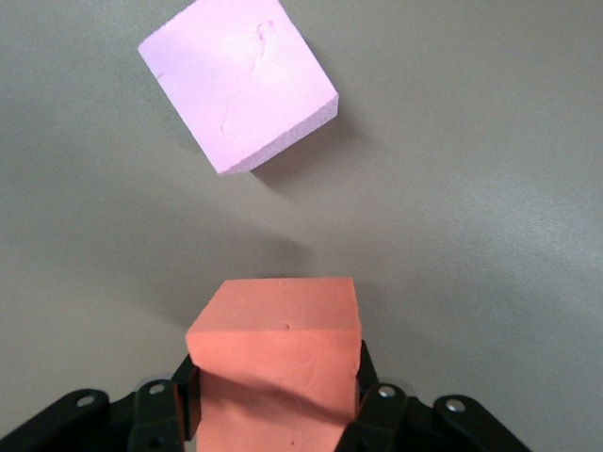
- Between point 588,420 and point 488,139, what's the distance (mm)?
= 188
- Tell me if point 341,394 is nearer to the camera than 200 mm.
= yes
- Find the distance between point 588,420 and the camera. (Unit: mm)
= 228
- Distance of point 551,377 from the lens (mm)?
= 225
